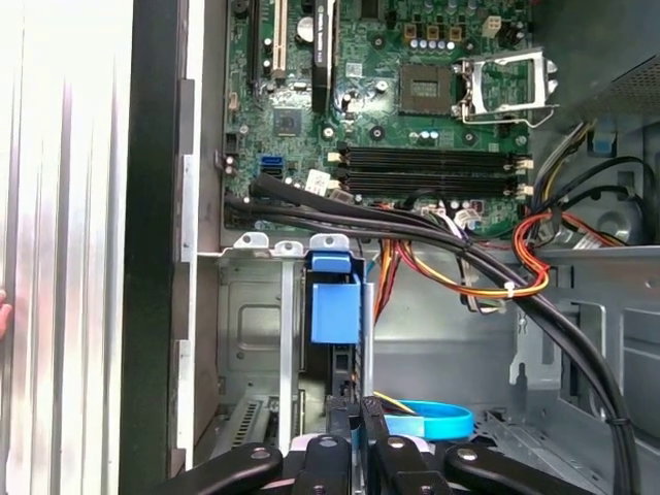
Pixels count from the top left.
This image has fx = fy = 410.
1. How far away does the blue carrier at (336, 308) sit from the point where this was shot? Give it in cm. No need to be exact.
18
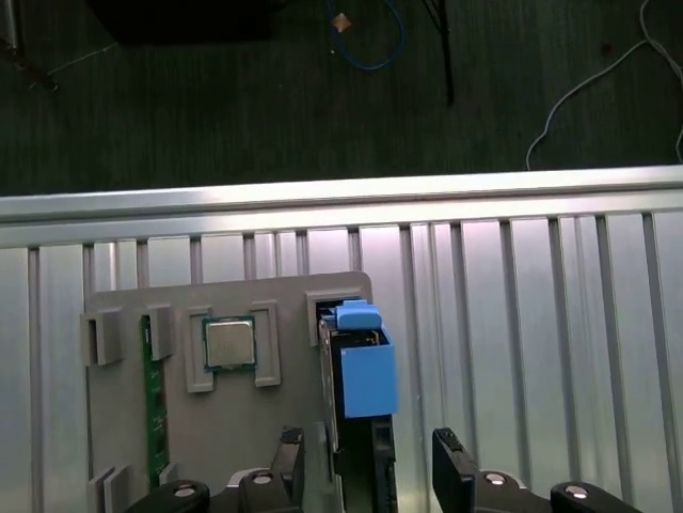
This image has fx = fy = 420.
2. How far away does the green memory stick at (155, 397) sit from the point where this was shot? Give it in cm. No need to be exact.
28
